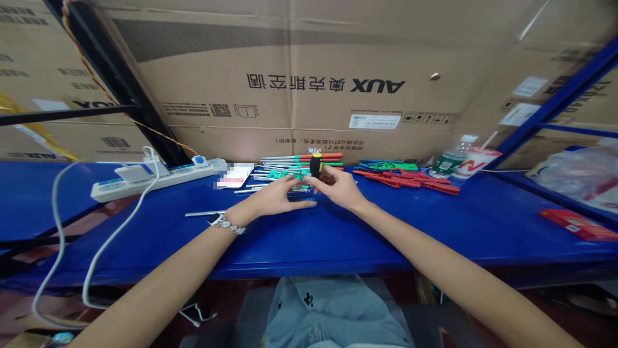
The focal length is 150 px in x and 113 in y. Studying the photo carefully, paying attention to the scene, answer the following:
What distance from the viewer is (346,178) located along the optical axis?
0.290 m

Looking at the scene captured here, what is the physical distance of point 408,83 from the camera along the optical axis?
15.15 inches

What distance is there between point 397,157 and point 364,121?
23.2 cm

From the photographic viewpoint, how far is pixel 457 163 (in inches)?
19.24

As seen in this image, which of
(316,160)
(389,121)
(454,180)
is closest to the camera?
(316,160)

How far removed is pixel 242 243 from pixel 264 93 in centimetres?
45.0

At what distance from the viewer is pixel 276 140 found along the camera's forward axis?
1.605 feet

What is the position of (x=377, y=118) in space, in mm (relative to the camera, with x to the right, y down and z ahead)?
(182, -212, 447)

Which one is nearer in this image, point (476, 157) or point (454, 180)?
point (476, 157)

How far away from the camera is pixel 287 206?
0.948 ft

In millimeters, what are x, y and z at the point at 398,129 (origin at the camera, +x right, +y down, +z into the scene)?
(260, -179, 477)

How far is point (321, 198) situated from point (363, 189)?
0.168 m

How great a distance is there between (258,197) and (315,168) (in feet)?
0.411

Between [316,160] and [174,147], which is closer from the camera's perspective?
[316,160]

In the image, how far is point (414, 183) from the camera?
457 mm

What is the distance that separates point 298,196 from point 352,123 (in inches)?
12.55

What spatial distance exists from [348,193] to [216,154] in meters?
0.468

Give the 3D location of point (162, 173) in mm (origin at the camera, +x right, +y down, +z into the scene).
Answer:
(-403, -1, 411)

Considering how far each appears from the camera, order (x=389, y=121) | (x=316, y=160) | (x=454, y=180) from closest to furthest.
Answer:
1. (x=316, y=160)
2. (x=389, y=121)
3. (x=454, y=180)

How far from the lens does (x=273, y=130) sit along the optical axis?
0.466m

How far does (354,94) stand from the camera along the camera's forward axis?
39.8 cm

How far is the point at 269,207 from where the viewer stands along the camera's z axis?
275 millimetres
